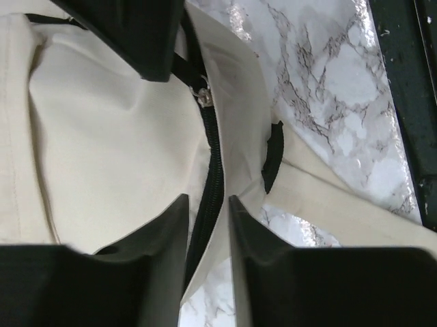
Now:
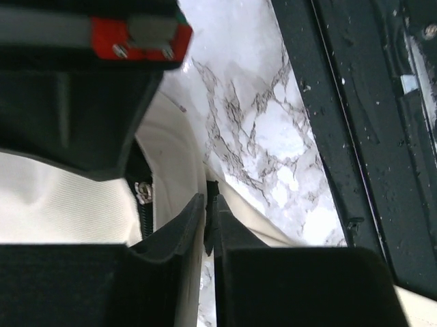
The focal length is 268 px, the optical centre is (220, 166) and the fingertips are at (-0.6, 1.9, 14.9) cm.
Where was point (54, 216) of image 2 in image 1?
[145, 122]
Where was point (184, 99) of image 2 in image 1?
[258, 46]
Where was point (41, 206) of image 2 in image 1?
[135, 112]
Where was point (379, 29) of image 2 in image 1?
out of view
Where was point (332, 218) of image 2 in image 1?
[402, 170]
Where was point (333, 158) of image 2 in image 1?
[409, 108]
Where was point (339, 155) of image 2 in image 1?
[416, 105]
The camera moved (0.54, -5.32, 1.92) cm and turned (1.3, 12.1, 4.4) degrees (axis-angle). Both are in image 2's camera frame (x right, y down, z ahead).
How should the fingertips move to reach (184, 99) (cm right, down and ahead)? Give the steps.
In image 1: (258, 46)
Lens distortion: small
Corrected for the turn = (258, 46) rotated by (-1.3, -12.1, -4.4) degrees = (192, 53)
Parallax in y = 53 - 99 = -46 px
Pixels from centre = 53 - 166 = -113 px
Depth = (focal length × move down - pixels from centre × move ahead) / parallax = (268 × (-5.32) - (-113) × 1.92) / (-46) = (-1425.76 - (-216.96)) / (-46) = -1208.8 / (-46) = 26.3 cm
Right of the camera = (x - centre x) × depth / focal length = (184 - 220) × 26.3 / 268 = -3.5 cm
Down from the camera = (y - centre y) × depth / focal length = (99 - 166) × 26.3 / 268 = -6.6 cm
From the fingertips = (right, down, depth) - fingertips = (-3.5, -6.6, 26.3) - (-0.6, 1.9, 14.9) = (-2.9, -8.5, 11.4) cm
Is that point where the fingertips would close? no
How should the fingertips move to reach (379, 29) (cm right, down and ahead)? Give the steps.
In image 1: out of view, so can't triangulate
Estimated depth ≈ 22.6 cm
Right of the camera ≈ 13.7 cm
Down from the camera ≈ -11.8 cm
From the fingertips = (right, down, depth) - fingertips = (13.7, -11.8, 22.6) - (-0.6, 1.9, 14.9) = (14.3, -13.7, 7.7) cm
Is that point where the fingertips would close? no
